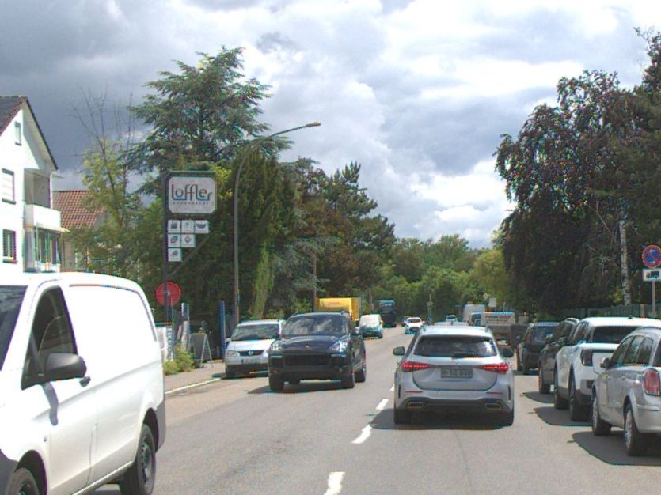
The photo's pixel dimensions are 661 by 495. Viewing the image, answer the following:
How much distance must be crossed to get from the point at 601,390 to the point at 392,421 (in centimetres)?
340

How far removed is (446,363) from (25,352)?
9596mm

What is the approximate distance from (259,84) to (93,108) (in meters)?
8.03

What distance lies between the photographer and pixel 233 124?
62.4 metres

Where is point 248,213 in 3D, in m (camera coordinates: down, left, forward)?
(-1.40, 3.56, 57.15)

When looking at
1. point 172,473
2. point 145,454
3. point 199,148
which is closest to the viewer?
point 145,454

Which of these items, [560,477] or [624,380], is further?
[624,380]

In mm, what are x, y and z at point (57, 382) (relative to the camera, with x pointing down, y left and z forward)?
(882, 1846, 8932)

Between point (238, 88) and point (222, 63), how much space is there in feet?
6.07

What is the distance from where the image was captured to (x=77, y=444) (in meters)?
9.08

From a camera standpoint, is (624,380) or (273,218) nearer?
(624,380)

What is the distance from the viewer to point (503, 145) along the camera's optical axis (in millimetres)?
66293

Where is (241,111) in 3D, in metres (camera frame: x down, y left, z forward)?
(-6.02, 4.08, 61.15)

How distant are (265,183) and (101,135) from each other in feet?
38.4

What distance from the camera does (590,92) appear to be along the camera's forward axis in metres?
66.5

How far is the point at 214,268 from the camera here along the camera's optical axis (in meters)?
57.2

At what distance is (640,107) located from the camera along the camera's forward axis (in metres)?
60.3

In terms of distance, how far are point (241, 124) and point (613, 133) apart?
19027 mm

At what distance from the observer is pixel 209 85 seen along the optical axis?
204 feet

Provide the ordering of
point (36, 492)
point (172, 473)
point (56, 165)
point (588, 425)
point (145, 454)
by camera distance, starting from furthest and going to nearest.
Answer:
point (56, 165), point (588, 425), point (172, 473), point (145, 454), point (36, 492)

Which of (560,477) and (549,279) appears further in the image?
(549,279)

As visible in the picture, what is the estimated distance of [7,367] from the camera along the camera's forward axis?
8528mm

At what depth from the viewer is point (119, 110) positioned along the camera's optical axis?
64.8 m
